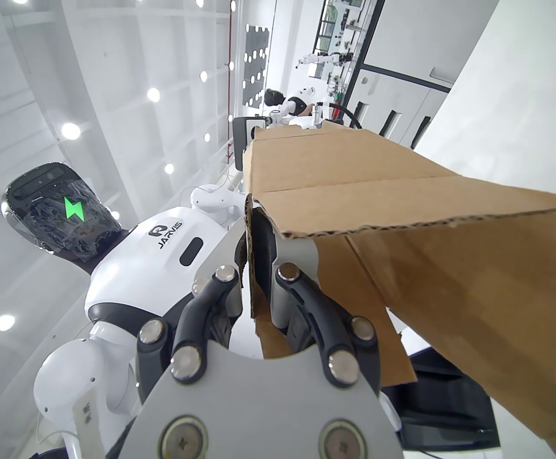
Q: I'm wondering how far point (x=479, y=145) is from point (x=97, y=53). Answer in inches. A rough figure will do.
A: 175
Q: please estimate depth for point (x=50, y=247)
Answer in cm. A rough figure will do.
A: 42
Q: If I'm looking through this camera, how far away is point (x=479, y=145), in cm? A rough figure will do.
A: 36
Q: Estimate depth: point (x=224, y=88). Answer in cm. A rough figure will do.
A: 579
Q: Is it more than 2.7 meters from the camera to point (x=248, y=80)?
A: Yes
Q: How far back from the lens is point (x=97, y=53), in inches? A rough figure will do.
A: 111
